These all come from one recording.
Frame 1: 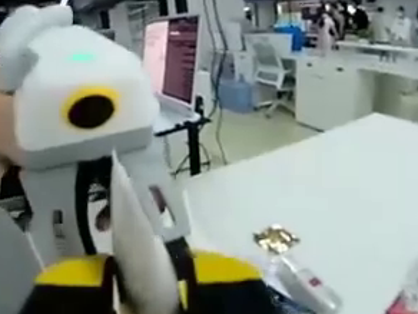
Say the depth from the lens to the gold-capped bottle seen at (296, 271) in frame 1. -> 38.2 centimetres
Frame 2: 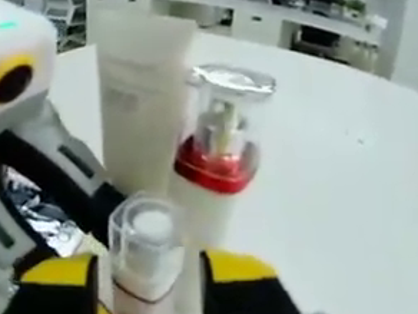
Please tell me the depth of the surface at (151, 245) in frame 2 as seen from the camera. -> 11.1 centimetres
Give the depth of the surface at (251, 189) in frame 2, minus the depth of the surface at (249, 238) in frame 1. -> -16.8 centimetres
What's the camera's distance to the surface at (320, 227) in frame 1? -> 50.8 centimetres
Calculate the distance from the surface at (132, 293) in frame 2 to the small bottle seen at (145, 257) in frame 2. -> 2.7 centimetres
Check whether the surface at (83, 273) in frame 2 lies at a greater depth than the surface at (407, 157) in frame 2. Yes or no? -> No
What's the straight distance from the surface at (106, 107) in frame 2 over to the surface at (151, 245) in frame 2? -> 8.8 centimetres
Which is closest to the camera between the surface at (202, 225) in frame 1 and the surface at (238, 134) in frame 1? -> The surface at (202, 225) in frame 1
